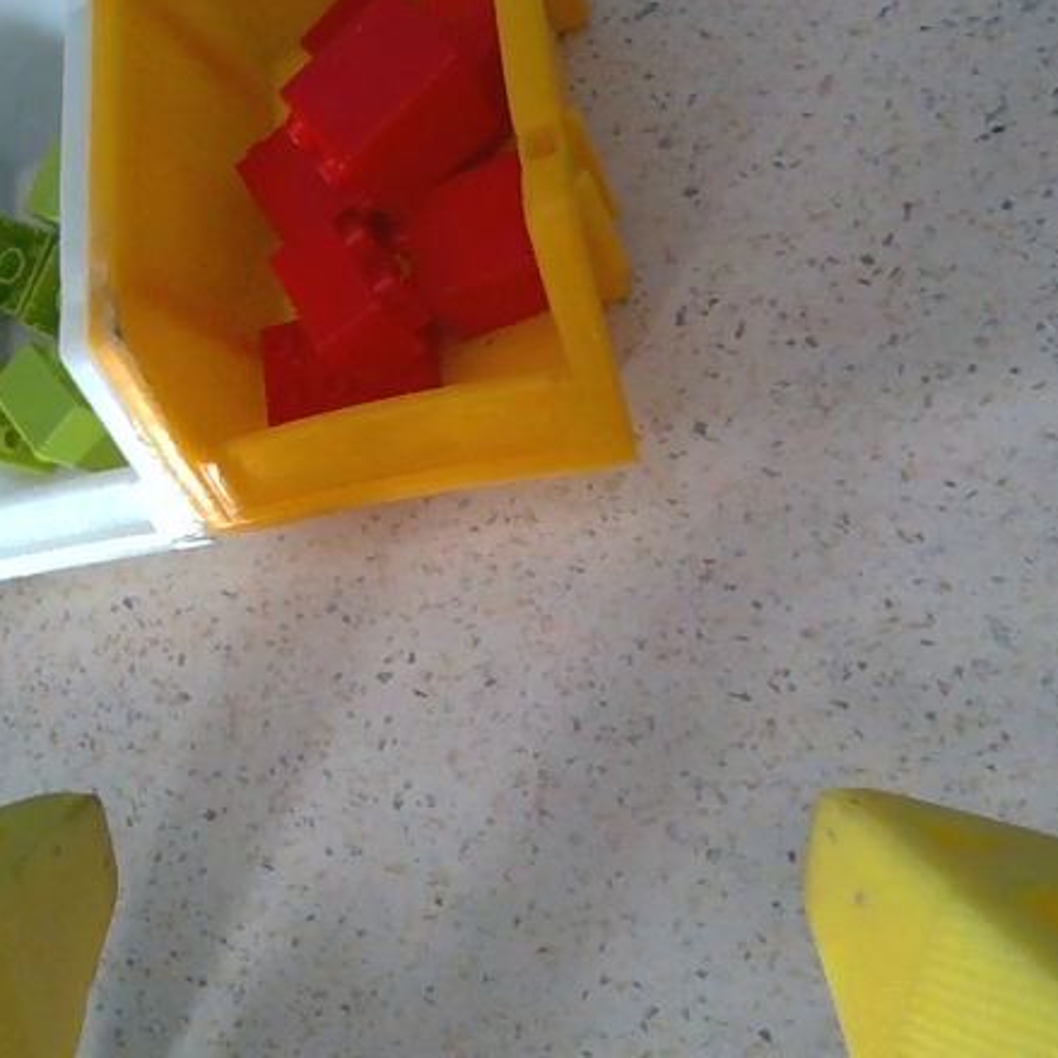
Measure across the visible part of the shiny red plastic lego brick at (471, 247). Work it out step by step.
Actual size ≈ 4.2 cm
Opposite edges: (454, 180), (493, 329)
Size in pixels = √((493 - 454)² + (329 - 180)²) = 154 px
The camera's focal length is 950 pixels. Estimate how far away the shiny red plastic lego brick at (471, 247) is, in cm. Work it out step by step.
Depth = focal length · actual size / size in pixels = 950 · 4.2 / 154 = 25.9 cm
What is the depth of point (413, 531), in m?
0.274
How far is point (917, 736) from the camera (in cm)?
21.3
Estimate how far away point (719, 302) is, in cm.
25.0
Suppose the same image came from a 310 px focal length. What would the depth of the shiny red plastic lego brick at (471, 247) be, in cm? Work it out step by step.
Depth = focal length · actual size / size in pixels = 310 · 4.2 / 154 = 8.5 cm
